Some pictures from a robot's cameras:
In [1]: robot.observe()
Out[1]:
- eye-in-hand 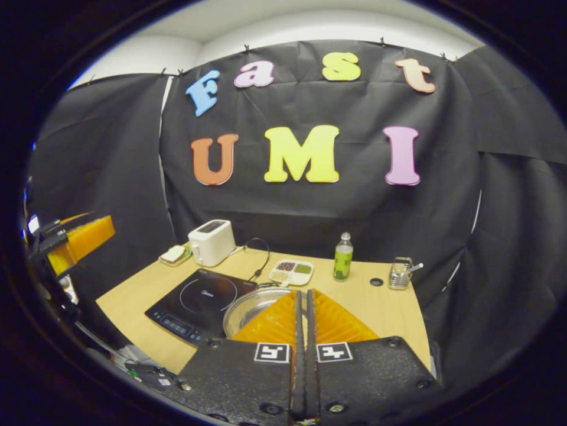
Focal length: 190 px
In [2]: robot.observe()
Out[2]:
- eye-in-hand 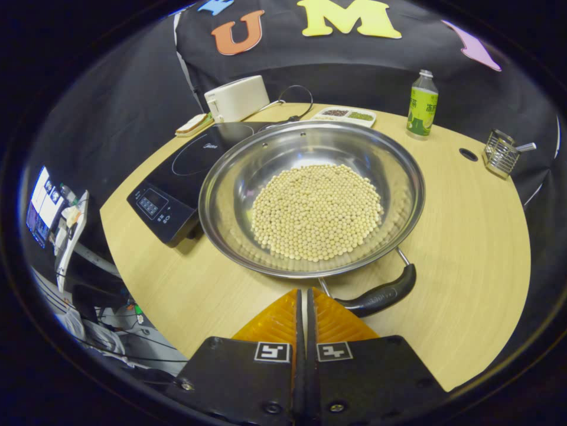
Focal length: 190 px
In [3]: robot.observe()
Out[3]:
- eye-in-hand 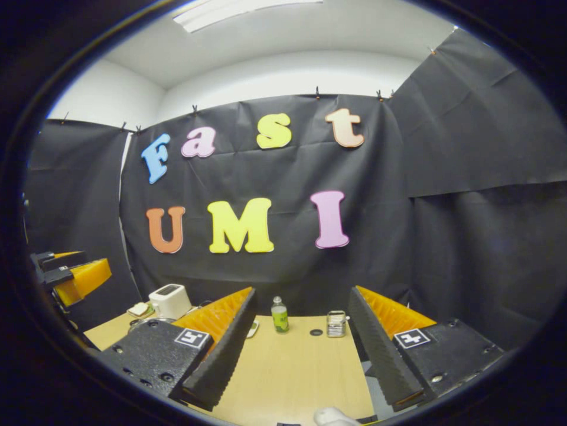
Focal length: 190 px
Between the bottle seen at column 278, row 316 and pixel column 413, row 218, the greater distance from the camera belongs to pixel column 413, row 218.
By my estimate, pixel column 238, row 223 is 96 cm from the camera.
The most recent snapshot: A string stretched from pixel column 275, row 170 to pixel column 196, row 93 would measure 106 cm.
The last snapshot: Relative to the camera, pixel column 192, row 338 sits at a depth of 6 cm.
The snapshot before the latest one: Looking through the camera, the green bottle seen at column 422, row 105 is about 26 cm away.
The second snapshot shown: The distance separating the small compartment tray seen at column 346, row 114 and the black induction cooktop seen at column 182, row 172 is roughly 44 cm.
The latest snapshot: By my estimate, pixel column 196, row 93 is 110 cm from the camera.
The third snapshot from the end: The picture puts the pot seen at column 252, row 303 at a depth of 48 cm.
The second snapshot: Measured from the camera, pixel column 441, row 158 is 29 cm away.
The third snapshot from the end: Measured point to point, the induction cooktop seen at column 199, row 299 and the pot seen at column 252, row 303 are 17 cm apart.
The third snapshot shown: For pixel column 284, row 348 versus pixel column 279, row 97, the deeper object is pixel column 279, row 97.
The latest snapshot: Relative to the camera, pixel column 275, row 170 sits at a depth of 97 cm.
